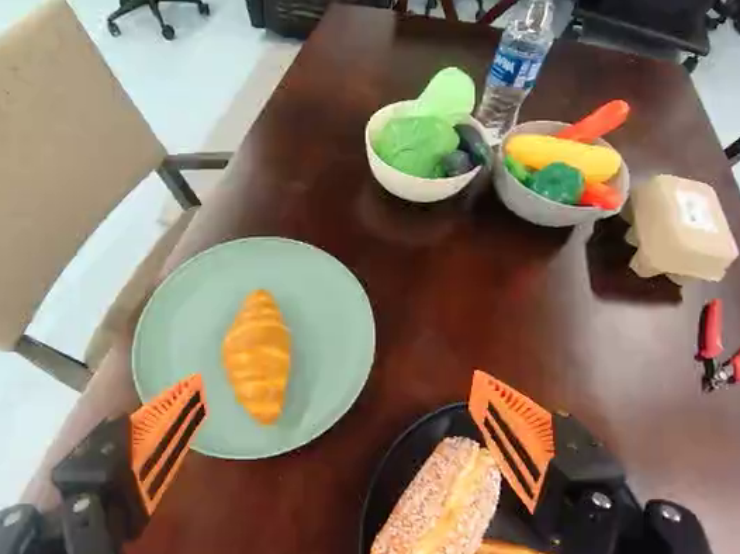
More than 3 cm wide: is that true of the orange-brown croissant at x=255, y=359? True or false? True.
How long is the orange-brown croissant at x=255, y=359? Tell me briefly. close to 13.5 cm
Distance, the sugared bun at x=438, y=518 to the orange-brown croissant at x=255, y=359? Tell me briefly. Just about 20.4 cm.
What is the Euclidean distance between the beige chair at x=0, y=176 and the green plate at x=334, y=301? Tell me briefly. The distance is about 55.0 cm.
